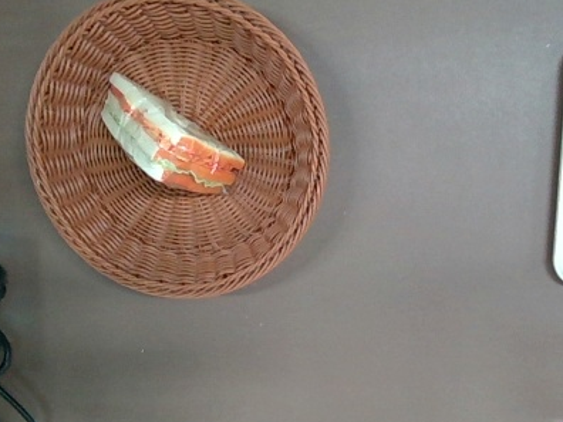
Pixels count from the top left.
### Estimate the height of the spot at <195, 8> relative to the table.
About 4.4 centimetres

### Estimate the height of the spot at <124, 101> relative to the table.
About 6.6 centimetres

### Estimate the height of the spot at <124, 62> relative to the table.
About 1.5 centimetres

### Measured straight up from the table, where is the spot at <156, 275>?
About 4.3 centimetres

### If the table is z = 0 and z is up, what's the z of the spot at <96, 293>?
About 0.0 centimetres

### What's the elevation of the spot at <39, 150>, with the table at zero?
About 5.6 centimetres

